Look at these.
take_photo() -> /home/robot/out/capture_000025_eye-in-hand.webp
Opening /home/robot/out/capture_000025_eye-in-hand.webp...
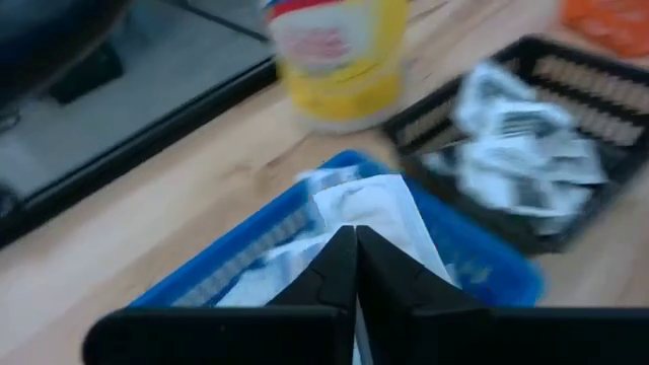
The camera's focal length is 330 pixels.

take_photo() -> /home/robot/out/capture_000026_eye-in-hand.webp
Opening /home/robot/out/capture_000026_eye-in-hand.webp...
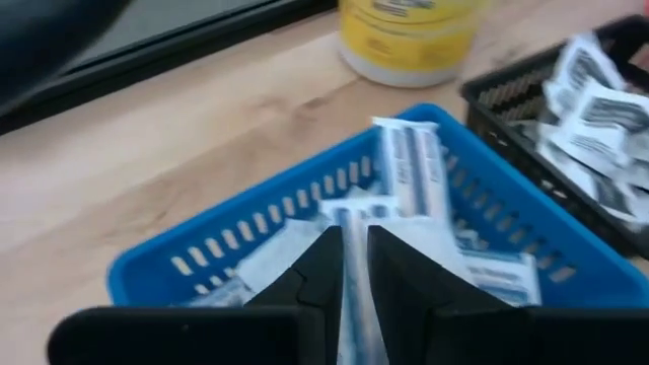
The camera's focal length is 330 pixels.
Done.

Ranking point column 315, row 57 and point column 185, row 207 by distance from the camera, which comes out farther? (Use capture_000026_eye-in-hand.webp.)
Ranking point column 315, row 57 and point column 185, row 207 by depth, the farther comes out as point column 315, row 57.
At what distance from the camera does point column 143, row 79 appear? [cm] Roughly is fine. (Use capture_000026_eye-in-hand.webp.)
By my estimate, point column 143, row 79 is 26 cm from the camera.
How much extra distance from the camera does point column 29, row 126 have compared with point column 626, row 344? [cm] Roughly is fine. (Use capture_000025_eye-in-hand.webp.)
The front-to-back separation from point column 626, row 344 back to point column 29, row 126 is 211 cm.
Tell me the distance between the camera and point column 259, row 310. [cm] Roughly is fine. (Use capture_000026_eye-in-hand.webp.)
Seen from the camera, point column 259, row 310 lies at a depth of 3 cm.
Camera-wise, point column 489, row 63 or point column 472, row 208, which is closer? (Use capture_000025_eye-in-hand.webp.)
Between point column 472, row 208 and point column 489, row 63, the nearer to the camera turns out to be point column 472, row 208.
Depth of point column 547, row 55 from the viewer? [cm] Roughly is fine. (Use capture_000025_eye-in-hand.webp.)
The camera is separated from point column 547, row 55 by 24 cm.
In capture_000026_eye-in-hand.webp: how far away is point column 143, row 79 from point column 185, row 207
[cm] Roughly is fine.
Taking depth into account, point column 185, row 207 and point column 143, row 79 are 13 cm apart.
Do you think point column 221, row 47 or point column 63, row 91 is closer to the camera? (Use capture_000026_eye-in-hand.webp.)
Of point column 63, row 91 and point column 221, row 47, the one nearer the lens is point column 63, row 91.
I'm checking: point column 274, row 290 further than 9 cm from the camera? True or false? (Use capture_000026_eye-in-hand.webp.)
False
